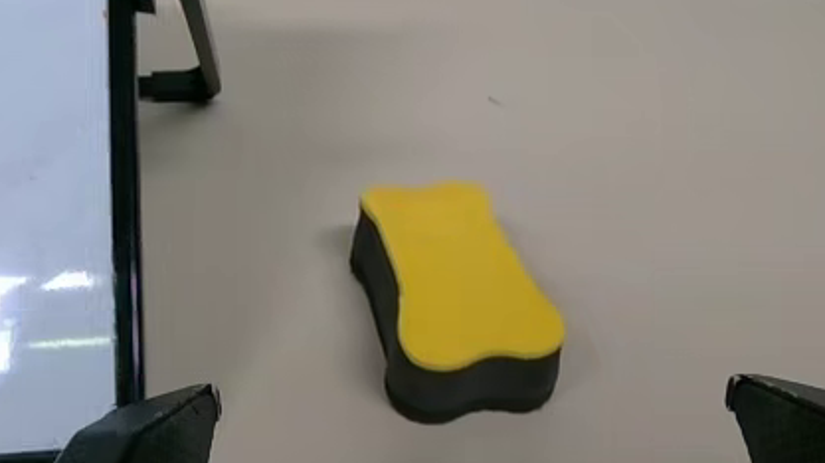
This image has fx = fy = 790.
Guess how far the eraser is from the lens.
17.3 centimetres
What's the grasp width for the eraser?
3.8 centimetres
